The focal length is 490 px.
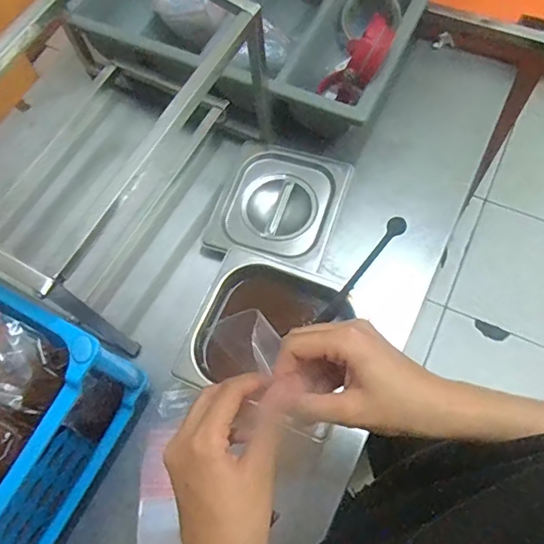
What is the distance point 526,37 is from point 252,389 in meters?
0.710

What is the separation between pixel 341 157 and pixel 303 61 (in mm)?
244

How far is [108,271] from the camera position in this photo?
0.686 meters

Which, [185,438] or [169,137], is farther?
[169,137]

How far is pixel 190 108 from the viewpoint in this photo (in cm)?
70.0

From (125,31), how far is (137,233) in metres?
0.307

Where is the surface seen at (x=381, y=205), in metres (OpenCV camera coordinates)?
(0.156, -0.095, 0.696)

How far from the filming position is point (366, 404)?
1.039ft

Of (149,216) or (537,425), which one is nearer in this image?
(537,425)

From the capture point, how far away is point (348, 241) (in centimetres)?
66.2

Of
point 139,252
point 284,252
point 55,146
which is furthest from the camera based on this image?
point 55,146

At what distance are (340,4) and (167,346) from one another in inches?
23.80

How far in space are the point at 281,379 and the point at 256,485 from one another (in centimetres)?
7.0

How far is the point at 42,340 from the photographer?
1.463 ft

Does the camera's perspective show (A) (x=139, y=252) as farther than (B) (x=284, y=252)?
Yes

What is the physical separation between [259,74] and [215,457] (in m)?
0.536

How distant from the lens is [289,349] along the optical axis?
332mm

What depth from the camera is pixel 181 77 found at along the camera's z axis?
75.5 centimetres

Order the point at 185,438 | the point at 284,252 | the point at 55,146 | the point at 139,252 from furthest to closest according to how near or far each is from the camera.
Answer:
the point at 55,146 → the point at 139,252 → the point at 284,252 → the point at 185,438

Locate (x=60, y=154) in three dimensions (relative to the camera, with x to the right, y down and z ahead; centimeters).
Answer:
(-34.9, -19.4, 80.6)

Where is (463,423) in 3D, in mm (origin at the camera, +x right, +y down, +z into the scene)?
(121, 95, 307)

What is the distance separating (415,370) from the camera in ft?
1.085

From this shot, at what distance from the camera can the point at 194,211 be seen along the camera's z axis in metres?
0.748
